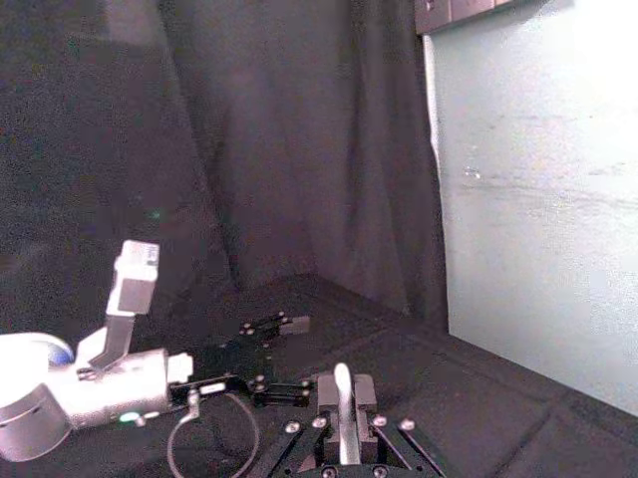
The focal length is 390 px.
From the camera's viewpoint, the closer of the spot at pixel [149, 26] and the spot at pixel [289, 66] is the spot at pixel [149, 26].
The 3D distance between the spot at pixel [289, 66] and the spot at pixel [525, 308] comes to 27.1 in.
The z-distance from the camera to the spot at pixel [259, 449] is 17.2 in.
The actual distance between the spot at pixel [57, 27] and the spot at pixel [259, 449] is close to 27.3 in.
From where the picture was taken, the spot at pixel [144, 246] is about 11.7 in away.
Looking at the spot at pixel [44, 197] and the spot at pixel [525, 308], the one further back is the spot at pixel [525, 308].
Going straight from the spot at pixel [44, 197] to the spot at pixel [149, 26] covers 13.5 in.
